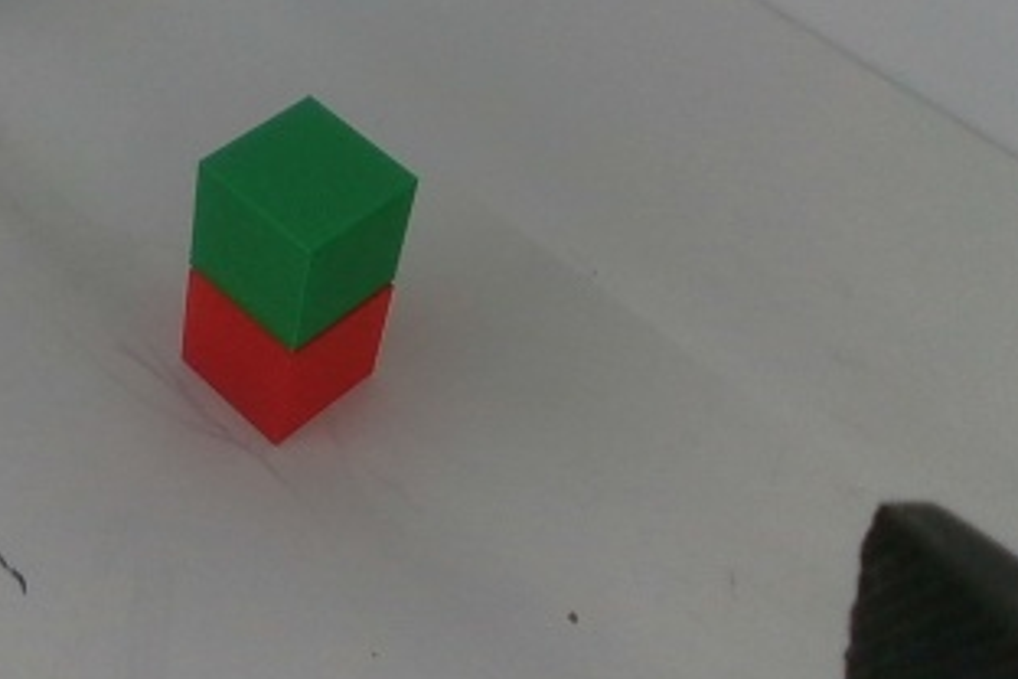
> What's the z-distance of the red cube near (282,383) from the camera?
The red cube near (282,383) sits about 48.6 centimeters away.
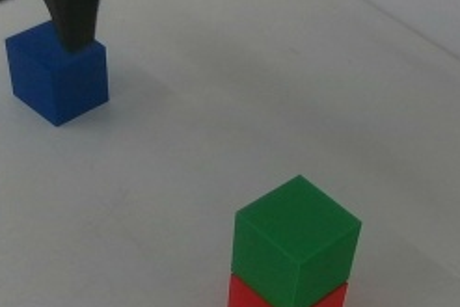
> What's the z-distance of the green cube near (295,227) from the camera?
The green cube near (295,227) sits about 45.2 centimeters away.
